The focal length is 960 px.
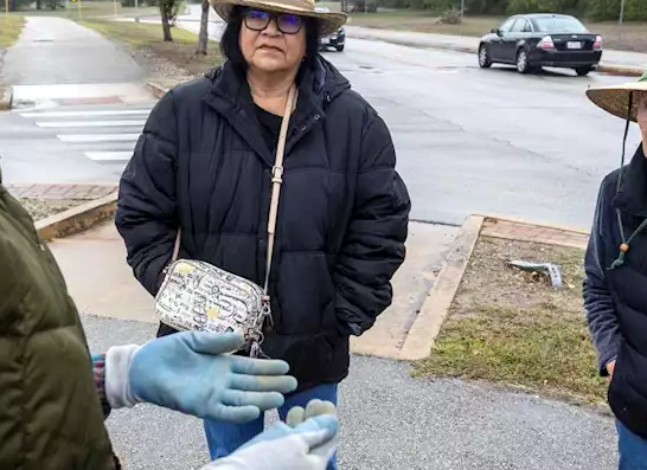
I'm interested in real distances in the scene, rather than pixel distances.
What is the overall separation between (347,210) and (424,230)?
16.9ft

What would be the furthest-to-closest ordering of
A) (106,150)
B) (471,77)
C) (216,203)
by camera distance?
(471,77) > (106,150) > (216,203)

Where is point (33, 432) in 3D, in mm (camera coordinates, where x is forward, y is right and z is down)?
(1075, -337, 230)

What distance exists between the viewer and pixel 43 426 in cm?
108

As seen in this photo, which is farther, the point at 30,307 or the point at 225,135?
the point at 225,135

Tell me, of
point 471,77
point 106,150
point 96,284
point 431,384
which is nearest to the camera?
point 431,384

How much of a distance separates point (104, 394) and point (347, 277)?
1486mm

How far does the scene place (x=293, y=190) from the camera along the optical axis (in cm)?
294

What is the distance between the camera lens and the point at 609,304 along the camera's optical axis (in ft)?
9.41

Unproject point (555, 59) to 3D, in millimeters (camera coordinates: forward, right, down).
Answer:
(23516, 5338, -4045)

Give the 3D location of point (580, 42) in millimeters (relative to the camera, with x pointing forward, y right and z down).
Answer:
(23478, 5883, -4432)

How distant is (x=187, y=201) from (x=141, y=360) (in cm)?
138

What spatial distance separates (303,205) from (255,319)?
0.48m

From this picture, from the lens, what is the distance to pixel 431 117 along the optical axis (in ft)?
51.9

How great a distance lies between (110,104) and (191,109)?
1513cm

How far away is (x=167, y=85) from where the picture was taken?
62.9 feet

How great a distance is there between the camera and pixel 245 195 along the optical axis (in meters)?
2.94

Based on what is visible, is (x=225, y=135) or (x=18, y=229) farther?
(x=225, y=135)

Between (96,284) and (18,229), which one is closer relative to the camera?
(18,229)

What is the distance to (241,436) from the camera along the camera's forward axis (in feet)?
9.92

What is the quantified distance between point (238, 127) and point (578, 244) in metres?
5.18

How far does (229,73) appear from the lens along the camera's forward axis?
3084 mm

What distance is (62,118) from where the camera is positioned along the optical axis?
51.4 ft
